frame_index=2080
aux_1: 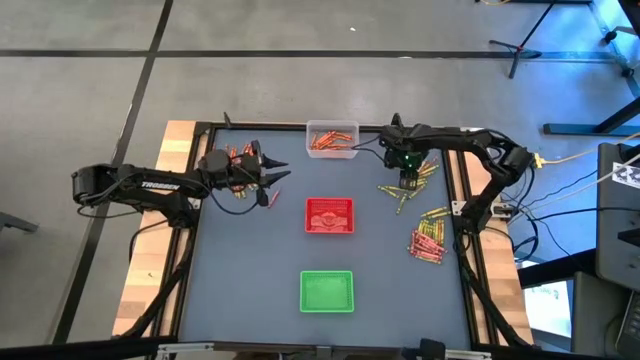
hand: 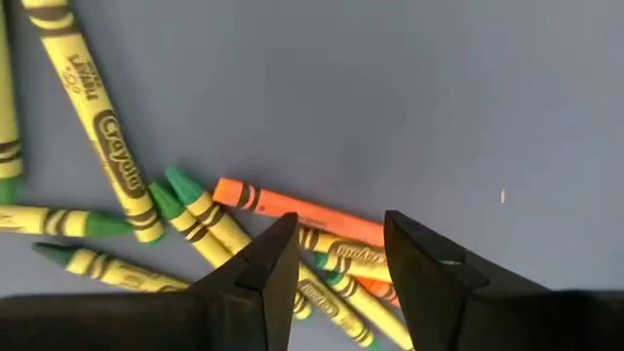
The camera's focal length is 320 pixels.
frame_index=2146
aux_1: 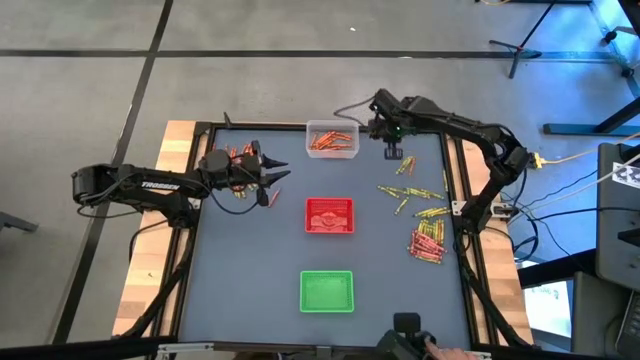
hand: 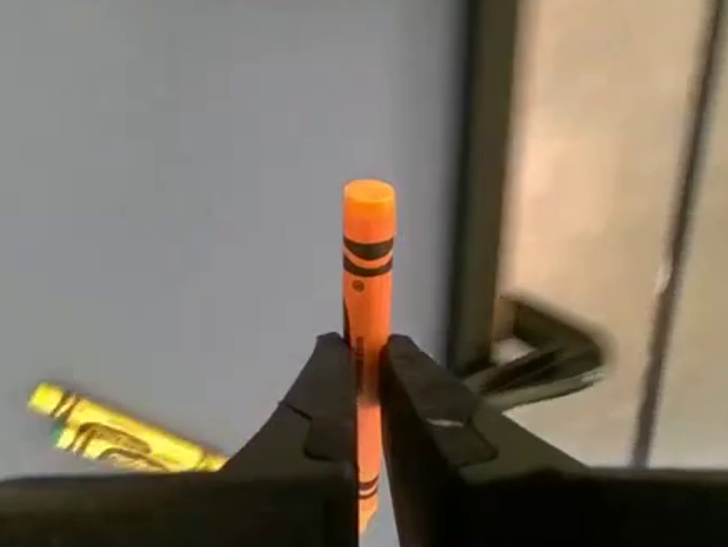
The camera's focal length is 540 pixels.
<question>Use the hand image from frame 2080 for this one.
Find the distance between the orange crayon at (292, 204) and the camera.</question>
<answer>110 mm</answer>
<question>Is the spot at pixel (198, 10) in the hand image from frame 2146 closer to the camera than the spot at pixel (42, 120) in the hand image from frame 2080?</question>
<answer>no</answer>
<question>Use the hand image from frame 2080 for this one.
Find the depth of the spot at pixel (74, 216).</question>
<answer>103 mm</answer>
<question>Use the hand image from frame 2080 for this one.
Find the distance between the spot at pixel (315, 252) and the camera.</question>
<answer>122 mm</answer>
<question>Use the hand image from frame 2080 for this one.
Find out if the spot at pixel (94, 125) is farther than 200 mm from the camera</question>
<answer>no</answer>
